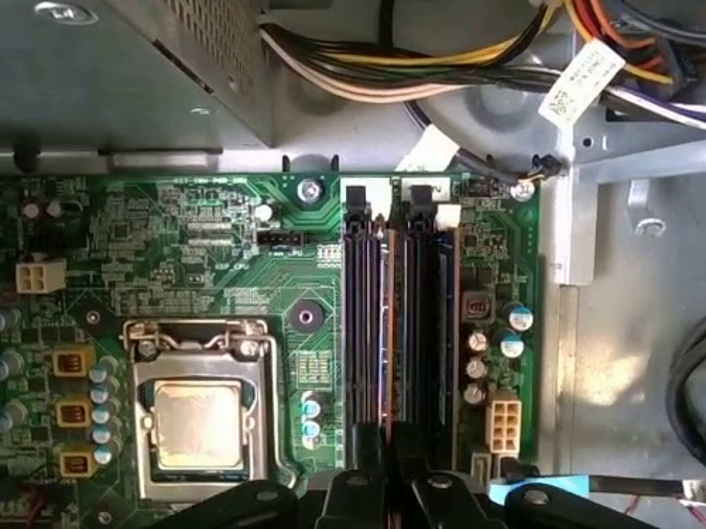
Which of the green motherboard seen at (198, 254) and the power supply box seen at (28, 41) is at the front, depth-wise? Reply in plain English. The power supply box is nearer the lens.
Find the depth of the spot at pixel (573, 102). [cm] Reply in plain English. It's roughly 17 cm from the lens.
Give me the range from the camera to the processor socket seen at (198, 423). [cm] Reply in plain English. Roughly 19 cm.
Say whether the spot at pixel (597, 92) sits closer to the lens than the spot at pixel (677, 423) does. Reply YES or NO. YES
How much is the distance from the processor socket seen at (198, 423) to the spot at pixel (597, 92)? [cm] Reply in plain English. 17 cm or so.
